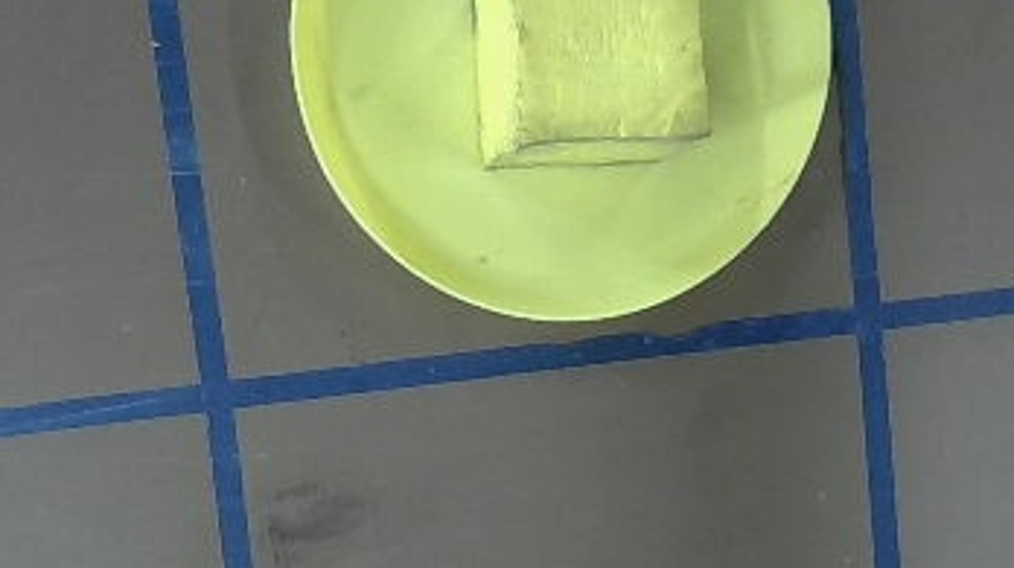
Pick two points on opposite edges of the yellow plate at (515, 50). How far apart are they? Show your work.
Real size ≈ 18.3 cm
Edges: (292, 50), (828, 50)
Size in the image = 828 − 292 = 536 px
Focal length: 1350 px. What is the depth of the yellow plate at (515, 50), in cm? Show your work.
Depth = focal length × real size / size in the image = 1350 × 18.3 / 536 = 46.1 cm
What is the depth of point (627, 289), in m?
0.465
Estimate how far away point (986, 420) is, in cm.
50.0
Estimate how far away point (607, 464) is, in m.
0.485
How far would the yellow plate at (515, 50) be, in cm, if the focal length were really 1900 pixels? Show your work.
Depth = focal length × real size / size in the image = 1900 × 18.3 / 536 = 64.9 cm
